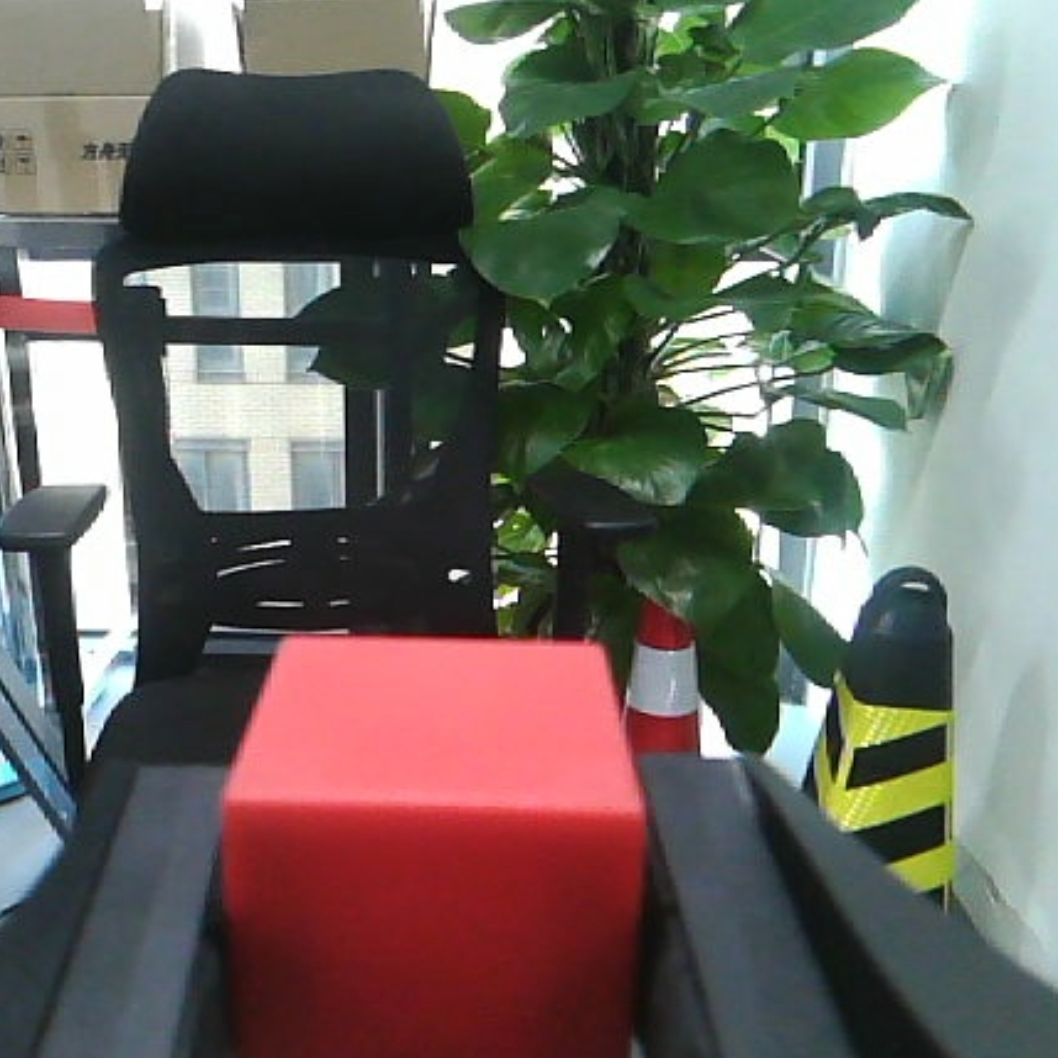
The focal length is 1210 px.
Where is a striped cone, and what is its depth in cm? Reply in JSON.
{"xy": [662, 684], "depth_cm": 155.7}
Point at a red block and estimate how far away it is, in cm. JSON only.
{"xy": [432, 807], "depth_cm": 8.5}
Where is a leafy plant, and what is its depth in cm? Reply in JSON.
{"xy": [652, 235], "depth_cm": 146.1}
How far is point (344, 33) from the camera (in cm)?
161.7
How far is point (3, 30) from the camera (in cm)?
162.8
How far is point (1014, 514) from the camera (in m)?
1.427
